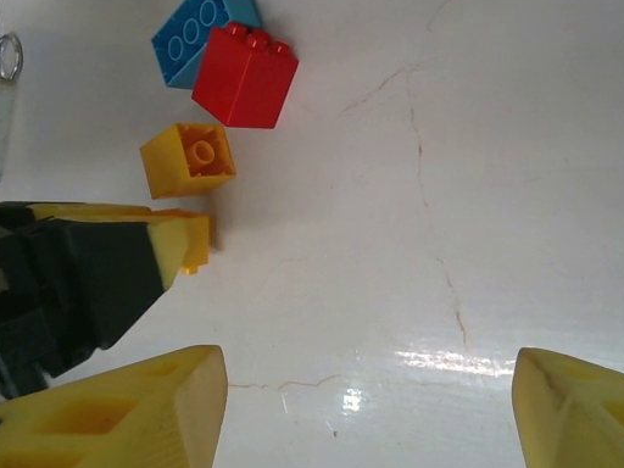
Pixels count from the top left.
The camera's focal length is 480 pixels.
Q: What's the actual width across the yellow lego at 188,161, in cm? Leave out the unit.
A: 4.8
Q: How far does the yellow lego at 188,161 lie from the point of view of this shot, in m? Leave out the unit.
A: 0.258
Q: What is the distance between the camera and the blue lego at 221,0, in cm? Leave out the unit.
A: 24.0
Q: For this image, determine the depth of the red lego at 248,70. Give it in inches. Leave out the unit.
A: 8.5
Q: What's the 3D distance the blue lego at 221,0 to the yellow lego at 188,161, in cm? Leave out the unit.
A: 8.5
